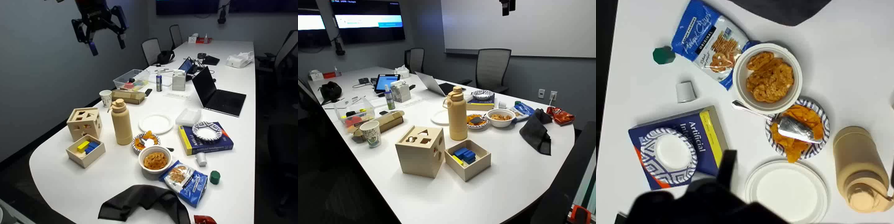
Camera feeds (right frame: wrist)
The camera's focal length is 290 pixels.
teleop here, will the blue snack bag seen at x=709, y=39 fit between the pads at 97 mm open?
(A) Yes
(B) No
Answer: B
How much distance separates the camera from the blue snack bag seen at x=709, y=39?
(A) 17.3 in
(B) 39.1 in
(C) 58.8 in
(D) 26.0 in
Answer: D
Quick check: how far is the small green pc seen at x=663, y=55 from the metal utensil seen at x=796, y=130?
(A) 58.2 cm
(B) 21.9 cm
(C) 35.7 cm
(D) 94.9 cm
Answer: C
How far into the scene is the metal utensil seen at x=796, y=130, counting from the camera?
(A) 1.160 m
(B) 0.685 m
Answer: B
